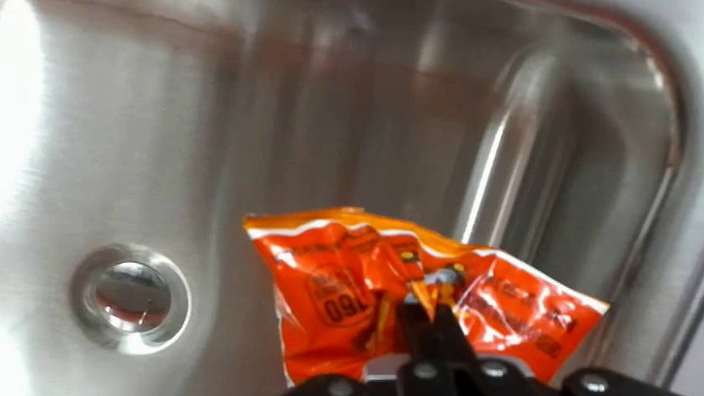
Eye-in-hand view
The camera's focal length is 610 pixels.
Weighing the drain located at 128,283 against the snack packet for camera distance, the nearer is the snack packet.
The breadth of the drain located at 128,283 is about 6.7 cm.
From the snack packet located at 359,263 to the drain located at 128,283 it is 21.3 cm.
